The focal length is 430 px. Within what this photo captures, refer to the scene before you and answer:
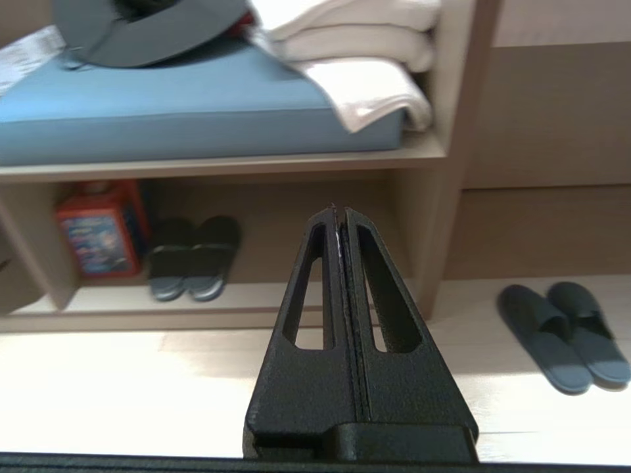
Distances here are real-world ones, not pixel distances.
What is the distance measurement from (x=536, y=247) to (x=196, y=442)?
952 mm

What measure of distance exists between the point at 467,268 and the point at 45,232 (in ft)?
3.220

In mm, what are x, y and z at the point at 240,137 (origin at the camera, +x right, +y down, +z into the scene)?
(-123, -164, 709)

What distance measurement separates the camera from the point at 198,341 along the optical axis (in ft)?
3.120

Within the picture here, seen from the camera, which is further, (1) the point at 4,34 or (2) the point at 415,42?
(1) the point at 4,34

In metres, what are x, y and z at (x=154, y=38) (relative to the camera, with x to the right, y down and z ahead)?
(-0.308, -0.379, 0.809)

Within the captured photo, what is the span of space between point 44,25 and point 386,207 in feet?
3.186

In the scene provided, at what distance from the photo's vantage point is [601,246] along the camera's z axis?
1.145 metres

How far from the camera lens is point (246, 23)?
89.0 centimetres

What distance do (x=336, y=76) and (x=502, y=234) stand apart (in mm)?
733

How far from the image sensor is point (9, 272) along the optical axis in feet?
3.367

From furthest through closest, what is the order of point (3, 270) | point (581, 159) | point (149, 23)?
point (581, 159), point (3, 270), point (149, 23)

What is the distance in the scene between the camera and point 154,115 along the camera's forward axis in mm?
686

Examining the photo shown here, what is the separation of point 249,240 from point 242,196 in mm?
195

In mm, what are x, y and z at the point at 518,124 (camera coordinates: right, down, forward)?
(573, -316, 1225)

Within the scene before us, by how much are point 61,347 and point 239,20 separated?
81.6 cm

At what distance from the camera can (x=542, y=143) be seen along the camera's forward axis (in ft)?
4.132

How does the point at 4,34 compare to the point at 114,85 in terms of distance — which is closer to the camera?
the point at 114,85

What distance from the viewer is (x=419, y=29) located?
737 millimetres

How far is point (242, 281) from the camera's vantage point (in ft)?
3.255

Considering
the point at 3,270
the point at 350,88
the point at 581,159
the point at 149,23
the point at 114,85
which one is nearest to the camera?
the point at 350,88

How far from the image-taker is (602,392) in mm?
839

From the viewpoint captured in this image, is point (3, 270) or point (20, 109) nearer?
point (20, 109)
